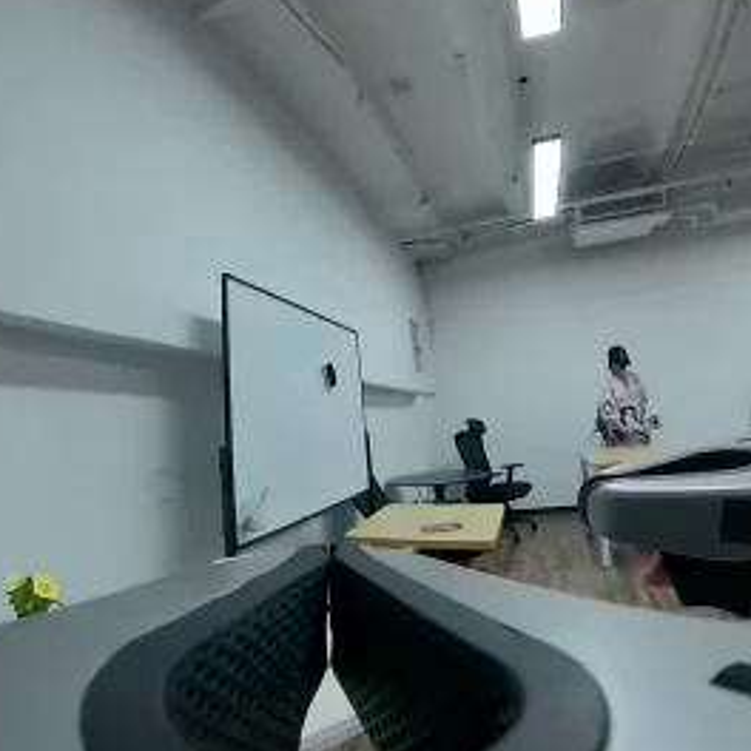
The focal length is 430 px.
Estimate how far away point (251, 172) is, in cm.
206.5
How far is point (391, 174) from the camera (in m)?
3.565
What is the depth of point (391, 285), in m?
4.127
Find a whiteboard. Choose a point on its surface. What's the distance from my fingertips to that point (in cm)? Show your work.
Where the fingertips would meet: pixel (351, 526), depth ≈ 11.0 cm
Whiteboard: pixel (294, 408), depth ≈ 171.8 cm
Ahead = object depth − fingertip depth = 171.8 − 11.0 = 160.8 cm
Right of the fingertips ≈ -12.0 cm
Down from the fingertips ≈ 26.8 cm
Straight-line distance = √(ahead² + right² + down²) = √(160.8² + (-12.0)² + 26.8²) = 163.5 cm
